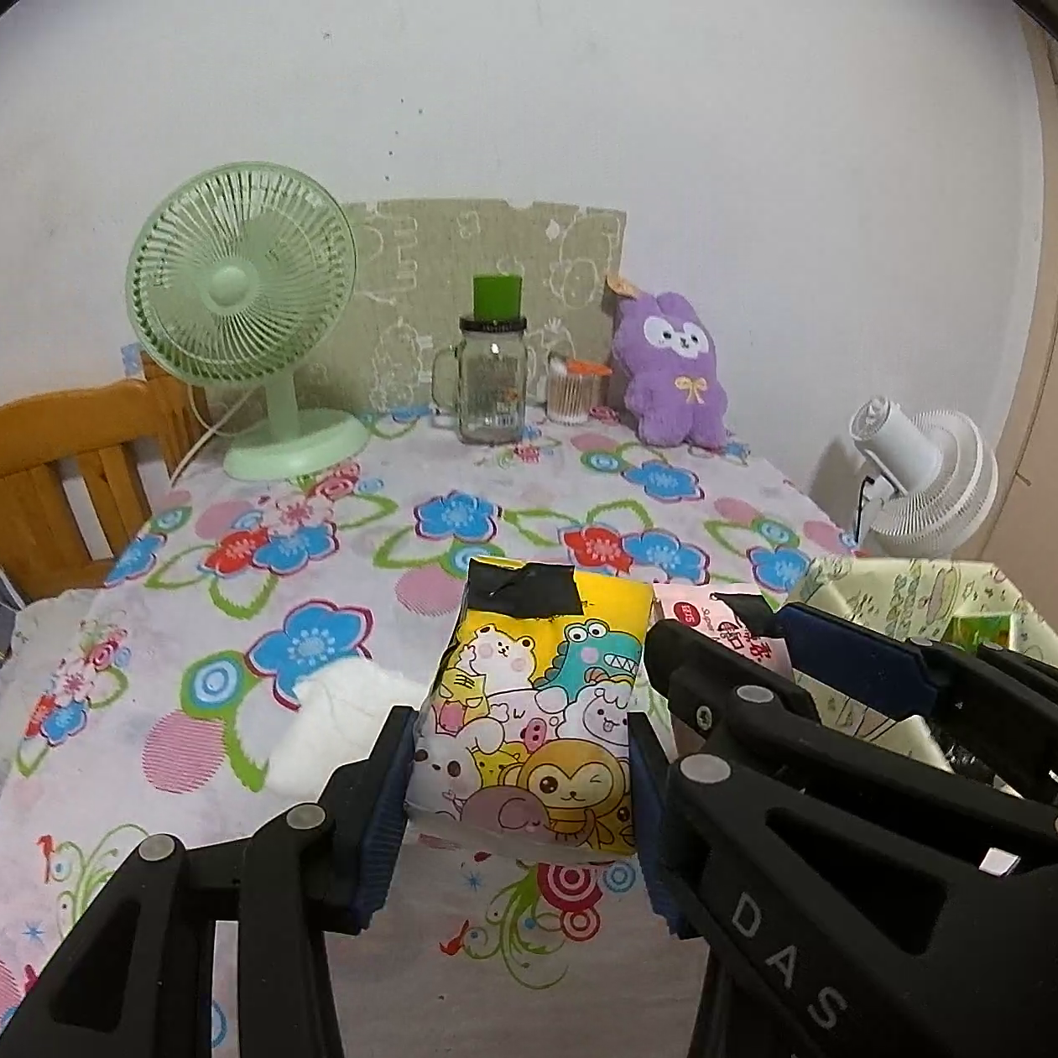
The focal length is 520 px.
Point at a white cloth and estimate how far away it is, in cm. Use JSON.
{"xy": [342, 722], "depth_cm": 22.5}
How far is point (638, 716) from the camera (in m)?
0.112
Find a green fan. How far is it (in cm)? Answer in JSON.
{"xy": [242, 278], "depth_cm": 32.7}
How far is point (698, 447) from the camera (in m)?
0.597
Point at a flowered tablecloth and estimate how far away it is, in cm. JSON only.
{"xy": [309, 588], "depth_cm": 35.9}
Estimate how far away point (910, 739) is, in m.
0.152
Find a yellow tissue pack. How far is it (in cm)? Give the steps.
Position in the image: (544, 714)
Edge pixels: (430, 691), (626, 720)
Size in the image = sqrt((626 - 430)**2 + (720 - 691)**2) = 198 px
Physical size ~ 4.5 cm
Distance = focal length * physical size / size in the image = 520 * 4.5 / 198 = 11.8 cm
